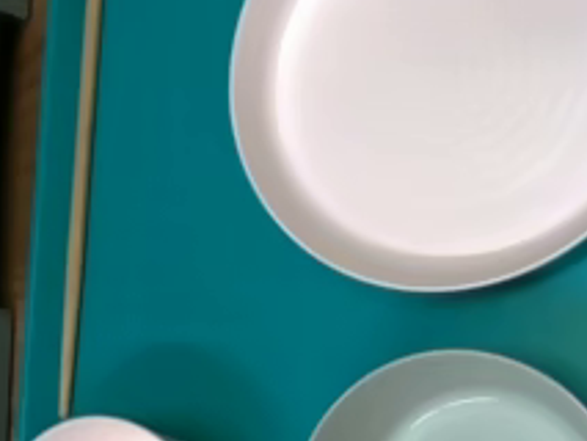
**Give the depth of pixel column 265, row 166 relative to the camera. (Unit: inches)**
15.1 inches

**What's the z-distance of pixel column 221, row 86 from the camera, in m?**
0.423 metres

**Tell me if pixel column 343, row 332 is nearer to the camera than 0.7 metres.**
Yes

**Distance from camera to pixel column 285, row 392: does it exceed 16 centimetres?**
Yes

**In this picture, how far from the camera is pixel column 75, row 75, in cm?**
46.1 centimetres

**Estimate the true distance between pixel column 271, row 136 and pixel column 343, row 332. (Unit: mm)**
89 millimetres

